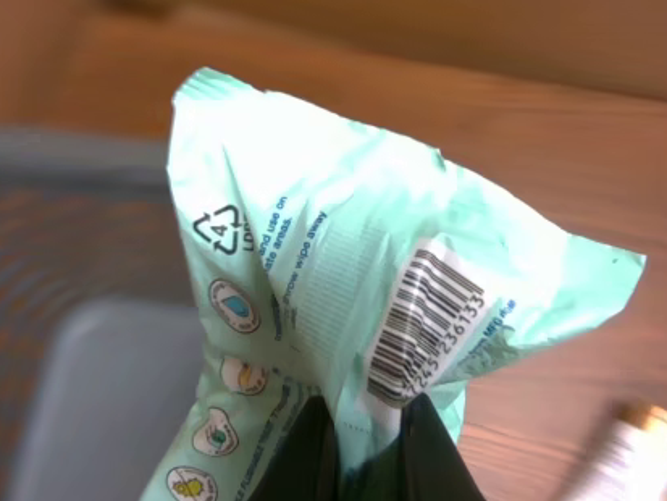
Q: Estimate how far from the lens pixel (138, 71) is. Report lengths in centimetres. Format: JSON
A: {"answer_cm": 63.3}
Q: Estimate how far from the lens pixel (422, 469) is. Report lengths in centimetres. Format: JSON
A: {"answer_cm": 6.6}
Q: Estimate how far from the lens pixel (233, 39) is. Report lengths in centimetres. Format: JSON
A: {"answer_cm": 63.6}
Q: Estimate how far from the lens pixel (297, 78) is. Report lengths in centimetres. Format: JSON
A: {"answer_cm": 60.9}
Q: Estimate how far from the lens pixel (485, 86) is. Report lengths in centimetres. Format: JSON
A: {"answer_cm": 58.3}
